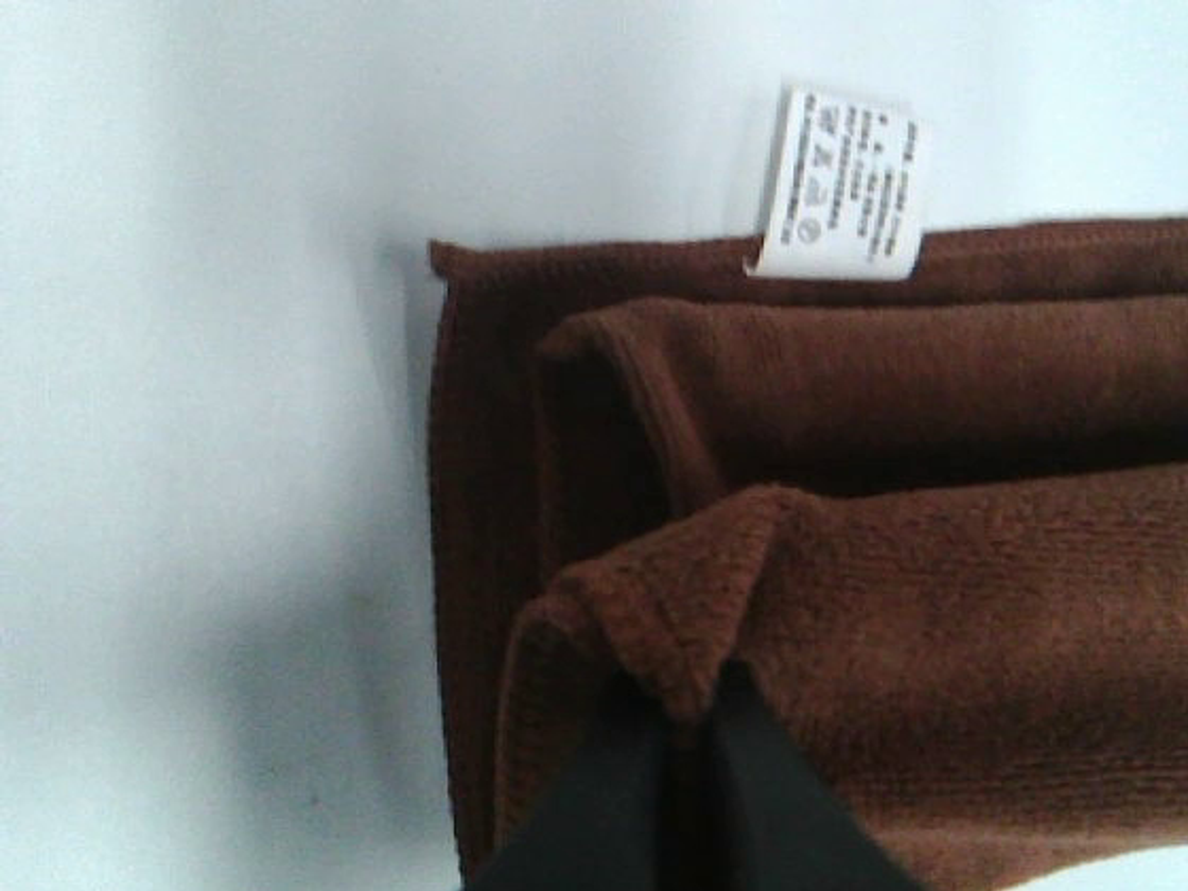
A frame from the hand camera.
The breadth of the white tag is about 1.1 inches.
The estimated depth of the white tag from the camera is 7.3 inches.
